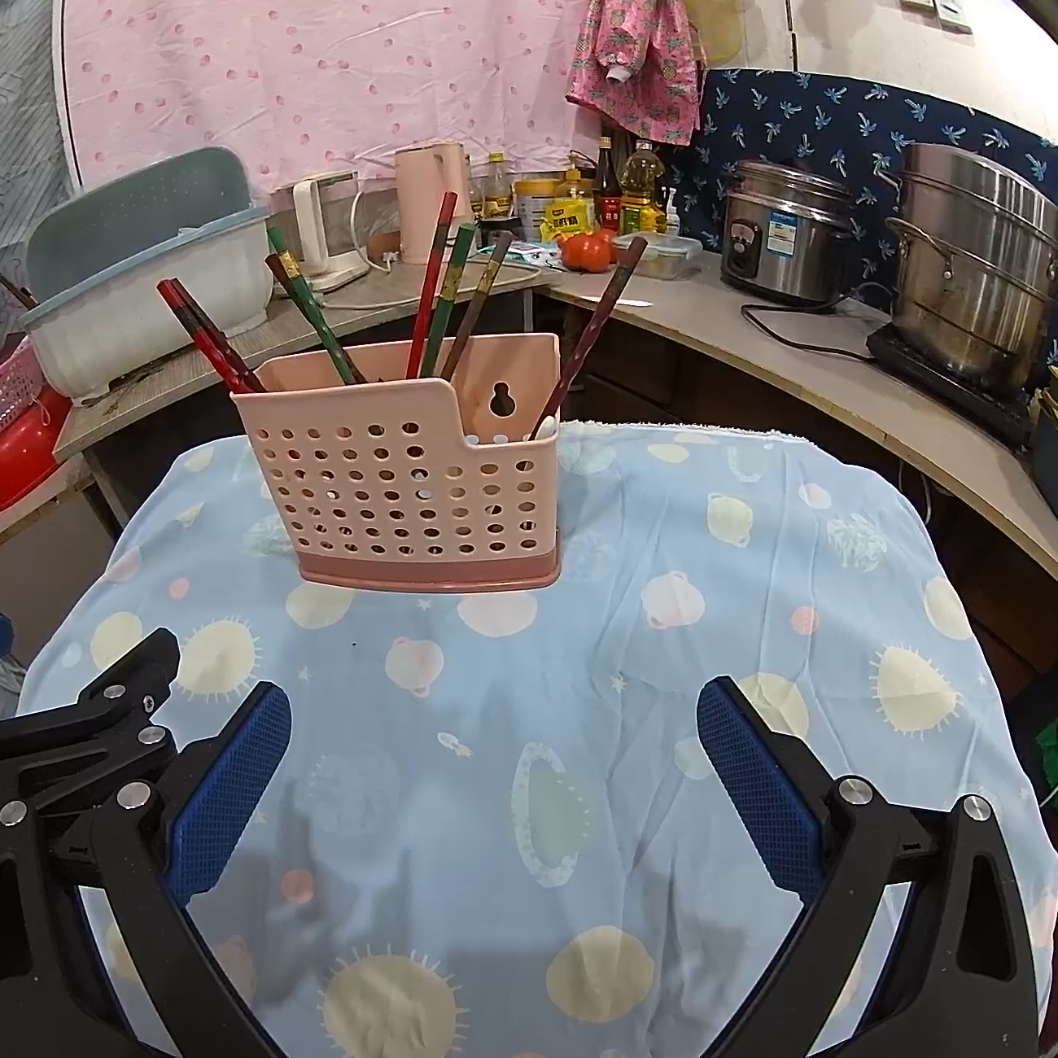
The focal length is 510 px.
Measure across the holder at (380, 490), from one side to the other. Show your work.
Real size ≈ 16.0 cm
Edges: (393, 342), (407, 590)
Size in the image = √((407 - 393)² + (590 - 342)²) = 248 px
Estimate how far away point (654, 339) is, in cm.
77.7
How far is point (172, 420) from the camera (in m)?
0.630
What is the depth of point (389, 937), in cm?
17.6
